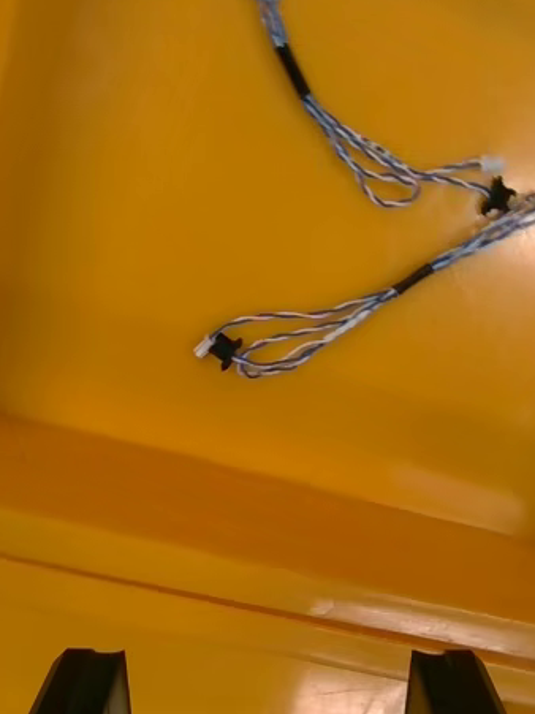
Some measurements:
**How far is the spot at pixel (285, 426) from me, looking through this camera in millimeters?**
Around 260 millimeters.

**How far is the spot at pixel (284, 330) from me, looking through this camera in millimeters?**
Around 250 millimeters.

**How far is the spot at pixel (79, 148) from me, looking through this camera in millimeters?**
Around 227 millimeters.

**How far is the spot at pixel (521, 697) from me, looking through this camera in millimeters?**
Around 228 millimeters.

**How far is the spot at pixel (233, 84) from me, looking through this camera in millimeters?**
Around 228 millimeters.

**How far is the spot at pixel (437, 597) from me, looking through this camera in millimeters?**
Around 219 millimeters.

